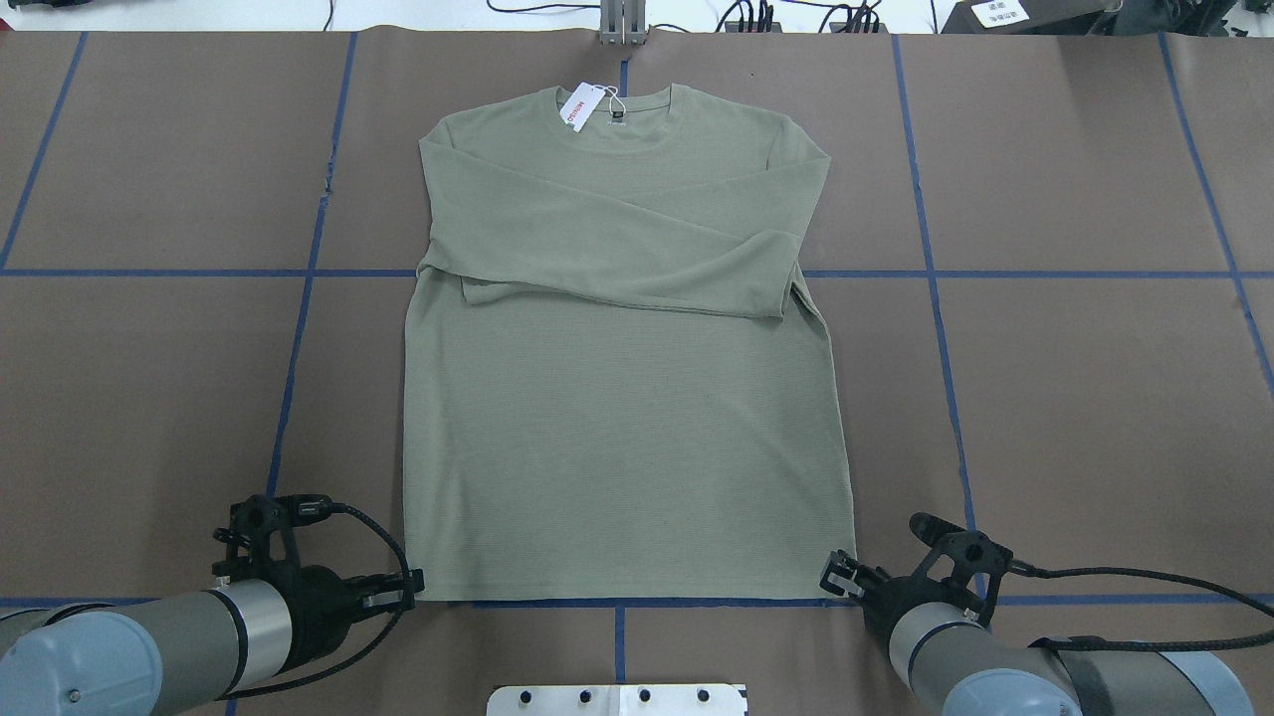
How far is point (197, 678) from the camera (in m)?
0.44
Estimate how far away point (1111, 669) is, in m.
0.46
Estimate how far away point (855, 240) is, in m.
0.93
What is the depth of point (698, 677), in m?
0.73
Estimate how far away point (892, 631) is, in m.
0.56
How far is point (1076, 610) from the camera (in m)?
0.76
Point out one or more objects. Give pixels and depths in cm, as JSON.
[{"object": "aluminium frame post", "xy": [620, 21], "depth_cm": 98.7}, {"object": "white hang tag", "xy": [580, 105], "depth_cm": 98.2}]
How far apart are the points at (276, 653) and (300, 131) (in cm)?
74.4
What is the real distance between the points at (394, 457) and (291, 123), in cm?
51.9
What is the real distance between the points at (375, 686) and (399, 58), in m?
0.84
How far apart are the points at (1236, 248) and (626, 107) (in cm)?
84.4
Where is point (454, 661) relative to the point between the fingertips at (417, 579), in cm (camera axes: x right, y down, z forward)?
2.6, 10.0, 4.0
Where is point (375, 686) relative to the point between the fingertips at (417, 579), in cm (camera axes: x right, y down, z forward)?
-5.3, 12.2, 3.0
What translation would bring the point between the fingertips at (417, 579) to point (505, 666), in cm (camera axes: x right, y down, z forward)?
8.0, 10.4, 3.8
